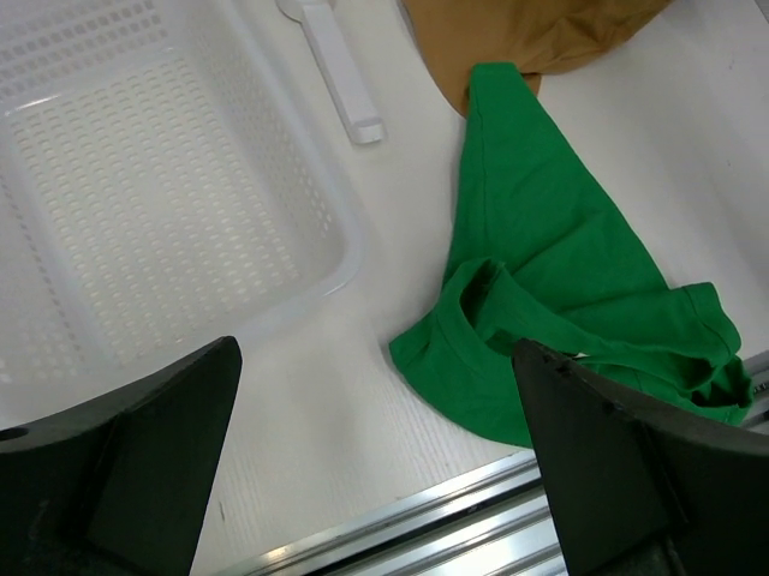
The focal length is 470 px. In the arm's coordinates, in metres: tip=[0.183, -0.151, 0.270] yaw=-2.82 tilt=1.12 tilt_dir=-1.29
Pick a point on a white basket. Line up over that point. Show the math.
White basket: pixel (174, 213)
Where the gripper would land: (355, 390)
Gap right in the image ≈ -0.166 m
Gap up in the image ≈ 0.152 m
Image right, in the arm's axes = (cos(yaw), sin(yaw)) = (cos(-2.82), sin(-2.82)) = (-0.949, -0.316)
Image up, in the arm's axes = (-sin(yaw), cos(yaw)) = (0.316, -0.949)
Move = gap right · image right + gap up · image up = -0.166 · (-0.949, -0.316) + 0.152 · (0.316, -0.949) = (0.206, -0.092) m
Target = tip + move = (0.183, -0.151) + (0.206, -0.092) = (0.389, -0.243) m
Distance to move = √(0.206² + (-0.092)²) = 0.226 m
Already lined up (within 0.02 m)? 0.226 ≥ 0.02, so no
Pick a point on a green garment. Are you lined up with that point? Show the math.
Green garment: pixel (548, 267)
Where the gripper would land: (355, 390)
Gap right in the image ≈ 0.165 m
Gap up in the image ≈ 0.107 m
Image right, in the arm's axes = (cos(yaw), sin(yaw)) = (cos(-2.82), sin(-2.82)) = (-0.949, -0.316)
Image up, in the arm's axes = (-sin(yaw), cos(yaw)) = (0.316, -0.949)
Move = gap right · image right + gap up · image up = 0.165 · (-0.949, -0.316) + 0.107 · (0.316, -0.949) = (-0.123, -0.154) m
Target = tip + move = (0.183, -0.151) + (-0.123, -0.154) = (0.060, -0.305) m
Distance to move = √((-0.123)² + (-0.154)²) = 0.197 m
Lined up (within 0.02 m)? 0.197 ≥ 0.02, so no
